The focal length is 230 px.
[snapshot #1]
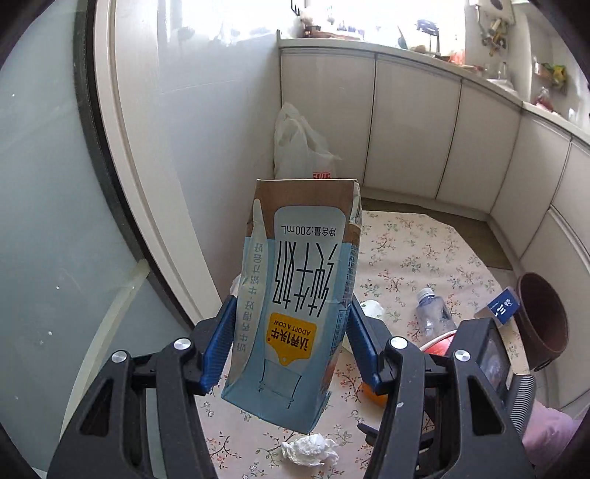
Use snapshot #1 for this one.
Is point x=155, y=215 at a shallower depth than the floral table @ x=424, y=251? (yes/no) Yes.
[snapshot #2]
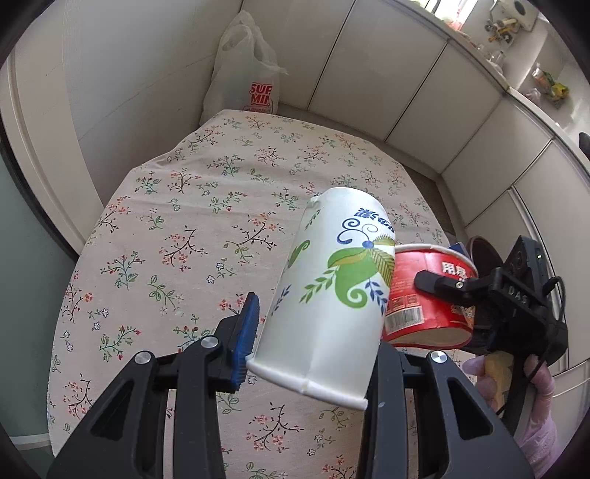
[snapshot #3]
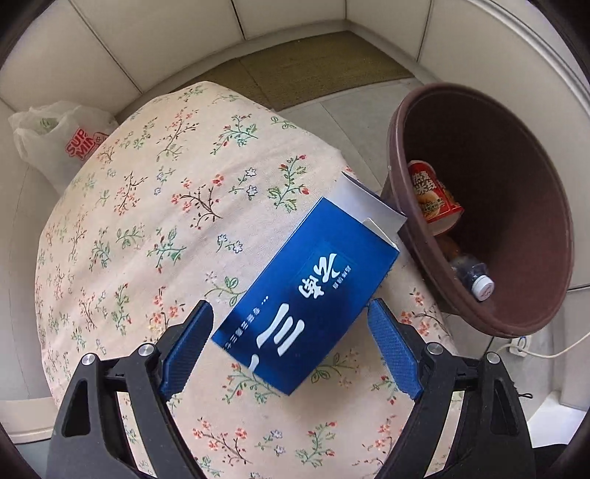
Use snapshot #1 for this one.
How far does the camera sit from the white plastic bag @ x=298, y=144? It's roughly 793 mm from the lens.
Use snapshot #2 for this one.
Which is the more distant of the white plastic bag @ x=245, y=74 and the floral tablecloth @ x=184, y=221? That's the white plastic bag.
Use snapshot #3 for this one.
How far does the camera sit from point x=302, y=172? It's roughly 182 mm from the lens.
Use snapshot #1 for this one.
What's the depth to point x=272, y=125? About 817 mm.
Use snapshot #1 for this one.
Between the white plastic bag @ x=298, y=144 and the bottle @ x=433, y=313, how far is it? Somewhere around 717 mm.
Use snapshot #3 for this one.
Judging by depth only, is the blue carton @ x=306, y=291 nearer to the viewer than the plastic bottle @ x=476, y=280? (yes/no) Yes.
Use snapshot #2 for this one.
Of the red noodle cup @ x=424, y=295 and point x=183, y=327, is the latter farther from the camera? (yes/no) Yes.
